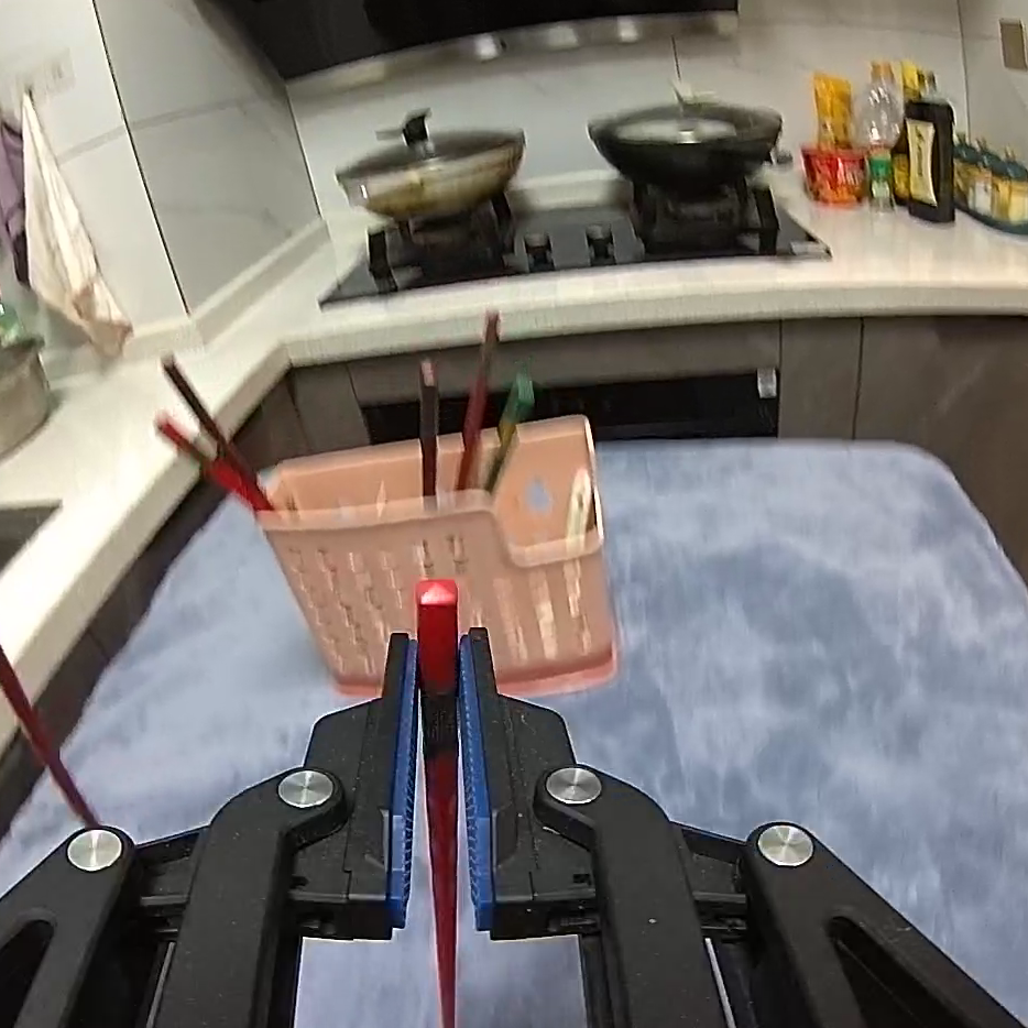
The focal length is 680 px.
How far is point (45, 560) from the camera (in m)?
0.562
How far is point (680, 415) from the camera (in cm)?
89.2
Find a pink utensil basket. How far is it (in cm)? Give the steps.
Location: (354, 534)
Endpoints: (295, 595), (604, 548)
Apparent span = sqrt((604 - 295)**2 + (595 - 548)**2) = 313 px
True span ~ 17.8 cm
Distance = focal length * true span / apparent span = 680 * 17.8 / 313 = 38.7 cm
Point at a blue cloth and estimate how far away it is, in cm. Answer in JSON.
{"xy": [837, 658], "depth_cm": 34.8}
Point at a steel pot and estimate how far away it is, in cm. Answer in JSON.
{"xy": [434, 176], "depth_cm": 94.3}
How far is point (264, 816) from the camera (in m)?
0.072
